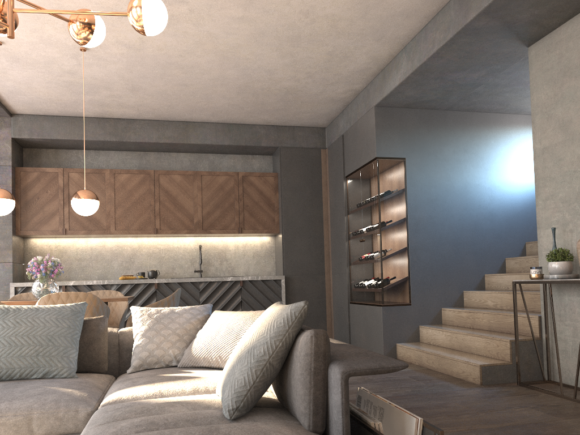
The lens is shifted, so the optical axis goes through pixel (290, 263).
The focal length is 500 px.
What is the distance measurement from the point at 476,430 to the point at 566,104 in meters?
2.59

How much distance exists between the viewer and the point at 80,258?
6775 mm

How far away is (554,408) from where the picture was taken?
10.5ft

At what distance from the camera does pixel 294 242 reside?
274 inches

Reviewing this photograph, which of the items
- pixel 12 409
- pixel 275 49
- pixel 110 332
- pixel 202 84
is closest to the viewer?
pixel 12 409

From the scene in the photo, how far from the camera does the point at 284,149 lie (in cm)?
698

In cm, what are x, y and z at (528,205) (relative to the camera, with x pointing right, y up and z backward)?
(279, 68, -587)

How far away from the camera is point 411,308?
17.9 ft

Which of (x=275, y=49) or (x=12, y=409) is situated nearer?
(x=12, y=409)

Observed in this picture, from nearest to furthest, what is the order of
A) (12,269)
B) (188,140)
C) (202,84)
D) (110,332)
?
1. (110,332)
2. (202,84)
3. (12,269)
4. (188,140)

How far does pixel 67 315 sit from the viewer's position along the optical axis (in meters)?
2.86

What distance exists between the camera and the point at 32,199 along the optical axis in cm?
635

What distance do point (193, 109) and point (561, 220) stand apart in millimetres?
4368

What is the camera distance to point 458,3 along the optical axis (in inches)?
152

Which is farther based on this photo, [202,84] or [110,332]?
[202,84]

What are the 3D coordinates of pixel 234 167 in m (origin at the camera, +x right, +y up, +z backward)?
(-0.81, 1.40, -7.32)

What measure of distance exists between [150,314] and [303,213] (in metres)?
4.18

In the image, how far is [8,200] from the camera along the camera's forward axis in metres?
4.31

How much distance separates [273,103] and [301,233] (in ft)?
5.86

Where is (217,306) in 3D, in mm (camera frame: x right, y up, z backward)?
(-962, -565, -6610)

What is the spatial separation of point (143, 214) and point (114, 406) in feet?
16.0

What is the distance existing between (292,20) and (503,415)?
343 cm

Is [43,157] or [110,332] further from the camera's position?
[43,157]
